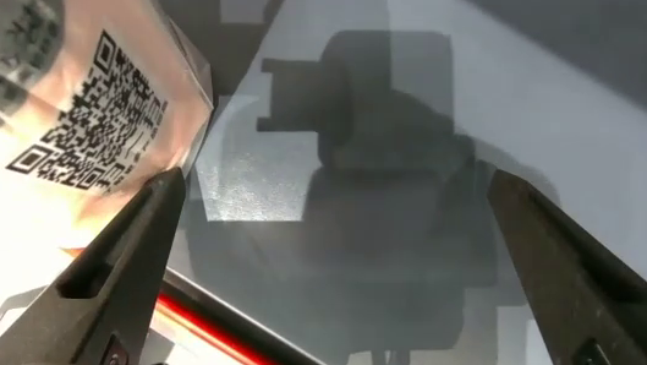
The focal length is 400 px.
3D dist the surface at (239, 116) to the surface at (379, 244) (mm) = 64
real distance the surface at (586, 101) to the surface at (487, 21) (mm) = 43
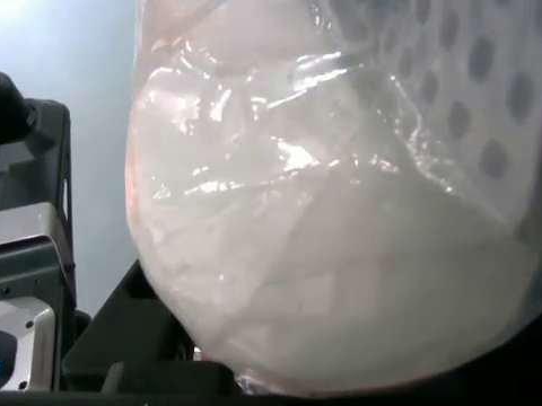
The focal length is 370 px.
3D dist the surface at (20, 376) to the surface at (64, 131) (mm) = 335
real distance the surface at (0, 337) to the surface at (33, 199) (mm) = 168
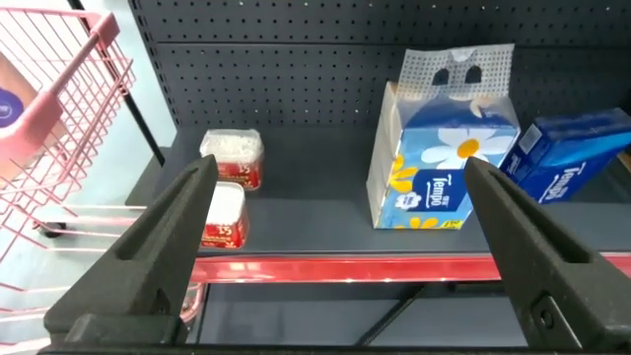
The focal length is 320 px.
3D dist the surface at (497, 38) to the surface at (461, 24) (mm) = 71
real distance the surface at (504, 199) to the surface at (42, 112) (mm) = 442
